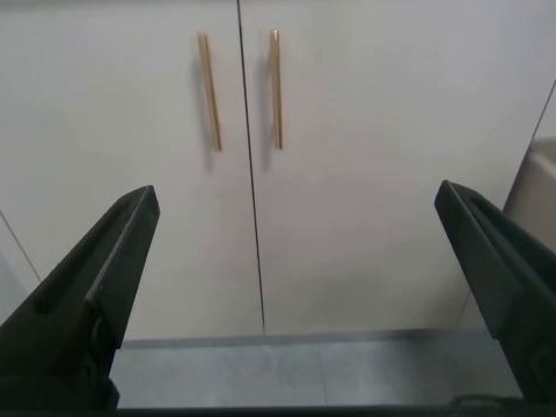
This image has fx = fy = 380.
Seen from the camera, which is farther off, the surface at (472, 116) or the surface at (496, 292)? Reply in plain English.
Looking at the surface at (472, 116) and the surface at (496, 292), the one further back is the surface at (472, 116).
Point to the double cabinet doors.
(248, 174)
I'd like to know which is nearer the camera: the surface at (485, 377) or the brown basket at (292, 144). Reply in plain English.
I can't see the brown basket here.
